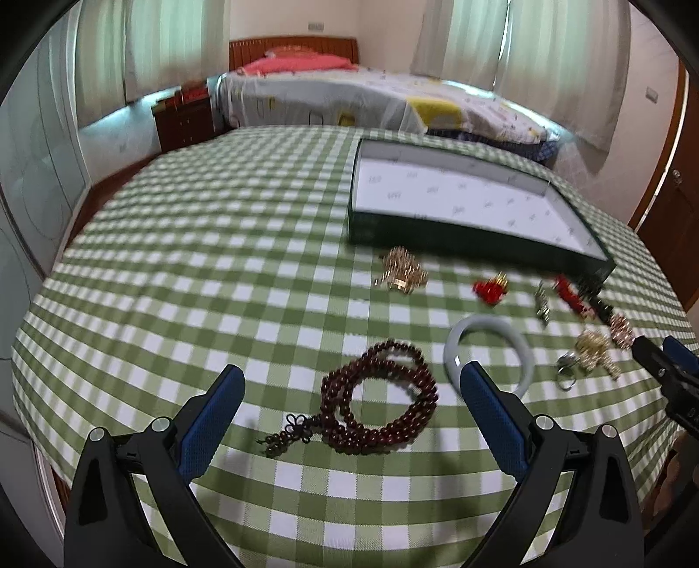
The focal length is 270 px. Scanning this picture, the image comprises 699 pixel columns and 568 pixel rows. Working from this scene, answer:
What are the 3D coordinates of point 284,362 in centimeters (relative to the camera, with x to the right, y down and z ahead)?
(-4.2, 4.3, 15.7)

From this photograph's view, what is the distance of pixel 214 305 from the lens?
0.593 ft

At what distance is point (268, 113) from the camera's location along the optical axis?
106.6 cm

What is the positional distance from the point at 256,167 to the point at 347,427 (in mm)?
351

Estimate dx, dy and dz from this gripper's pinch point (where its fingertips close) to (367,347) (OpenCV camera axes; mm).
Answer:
(9, 0, 39)

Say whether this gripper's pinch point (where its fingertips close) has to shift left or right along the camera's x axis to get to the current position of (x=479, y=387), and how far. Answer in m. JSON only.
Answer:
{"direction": "right", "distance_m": 0.050}

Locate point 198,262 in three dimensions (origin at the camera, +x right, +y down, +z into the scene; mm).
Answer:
(-137, -27, 209)

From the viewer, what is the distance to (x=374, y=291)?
200 millimetres

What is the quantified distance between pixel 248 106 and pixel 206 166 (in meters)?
1.30

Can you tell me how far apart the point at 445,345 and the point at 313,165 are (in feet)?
0.98

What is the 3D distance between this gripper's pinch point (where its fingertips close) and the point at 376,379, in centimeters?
3.3

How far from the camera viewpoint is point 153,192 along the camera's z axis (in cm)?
29.9

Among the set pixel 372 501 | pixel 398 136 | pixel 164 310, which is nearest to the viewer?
pixel 372 501

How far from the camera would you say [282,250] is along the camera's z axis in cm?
22.4

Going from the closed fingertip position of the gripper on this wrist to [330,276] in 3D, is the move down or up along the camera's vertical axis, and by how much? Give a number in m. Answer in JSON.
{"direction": "up", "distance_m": 0.047}

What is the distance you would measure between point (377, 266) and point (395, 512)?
178 millimetres

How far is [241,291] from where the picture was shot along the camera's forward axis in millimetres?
192

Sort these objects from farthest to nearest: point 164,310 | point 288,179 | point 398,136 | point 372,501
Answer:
1. point 398,136
2. point 288,179
3. point 164,310
4. point 372,501

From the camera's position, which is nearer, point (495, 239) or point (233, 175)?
point (495, 239)

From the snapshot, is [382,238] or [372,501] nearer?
[372,501]

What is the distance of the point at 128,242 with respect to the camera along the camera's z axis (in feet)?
0.74

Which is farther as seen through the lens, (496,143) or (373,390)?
(496,143)

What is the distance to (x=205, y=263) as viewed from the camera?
208mm

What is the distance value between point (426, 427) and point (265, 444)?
3.55 inches

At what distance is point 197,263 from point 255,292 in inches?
2.81

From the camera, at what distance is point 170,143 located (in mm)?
1450

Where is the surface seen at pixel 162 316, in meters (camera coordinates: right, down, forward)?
(-0.147, 0.019, 0.169)
